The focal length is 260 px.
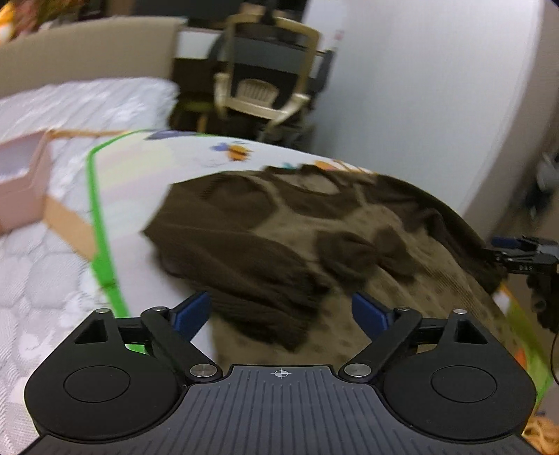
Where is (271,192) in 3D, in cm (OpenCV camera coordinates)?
(-1.1, -5.2, 34.8)

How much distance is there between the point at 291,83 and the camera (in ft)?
3.72

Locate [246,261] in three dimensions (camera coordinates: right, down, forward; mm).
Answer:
(-26, 24, 209)

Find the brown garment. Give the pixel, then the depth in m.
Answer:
(314, 238), 0.276 m

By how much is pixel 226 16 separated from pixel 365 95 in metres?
1.00

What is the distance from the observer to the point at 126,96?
27.00 inches

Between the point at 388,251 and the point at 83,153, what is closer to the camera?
the point at 388,251

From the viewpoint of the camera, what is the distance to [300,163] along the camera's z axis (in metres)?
0.48

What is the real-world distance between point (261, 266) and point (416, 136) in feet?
3.27

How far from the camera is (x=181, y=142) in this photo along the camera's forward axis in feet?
1.42

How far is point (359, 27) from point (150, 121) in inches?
50.20

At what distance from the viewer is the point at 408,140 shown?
949 mm

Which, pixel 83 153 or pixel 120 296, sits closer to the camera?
pixel 120 296

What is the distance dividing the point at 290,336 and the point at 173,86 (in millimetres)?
1174

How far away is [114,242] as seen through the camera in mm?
239

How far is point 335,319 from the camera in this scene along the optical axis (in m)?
0.22

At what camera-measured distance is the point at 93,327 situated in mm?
74

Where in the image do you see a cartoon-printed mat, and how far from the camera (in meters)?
[146,167], 0.354 meters

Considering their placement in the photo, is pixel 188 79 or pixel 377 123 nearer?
pixel 377 123
